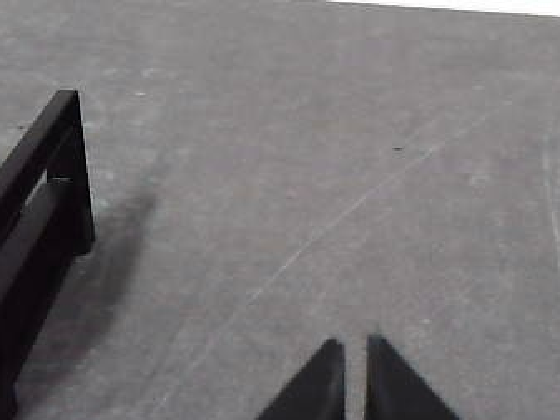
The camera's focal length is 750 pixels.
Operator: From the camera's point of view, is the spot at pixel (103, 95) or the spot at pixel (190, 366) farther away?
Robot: The more distant is the spot at pixel (103, 95).
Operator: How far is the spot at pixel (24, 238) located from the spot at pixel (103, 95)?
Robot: 23.3 centimeters or so.
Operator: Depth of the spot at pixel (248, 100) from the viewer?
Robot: About 51.4 centimeters.
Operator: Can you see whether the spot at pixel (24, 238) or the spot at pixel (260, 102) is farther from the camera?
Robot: My answer is the spot at pixel (260, 102).
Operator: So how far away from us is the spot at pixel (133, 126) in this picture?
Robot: 47.3 centimeters from the camera.
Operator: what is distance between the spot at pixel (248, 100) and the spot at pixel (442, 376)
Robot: approx 27.1 centimeters
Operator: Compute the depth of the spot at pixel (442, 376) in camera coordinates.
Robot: It's 30.0 centimeters away.
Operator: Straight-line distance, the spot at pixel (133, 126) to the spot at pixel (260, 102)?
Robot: Roughly 8.9 centimeters.
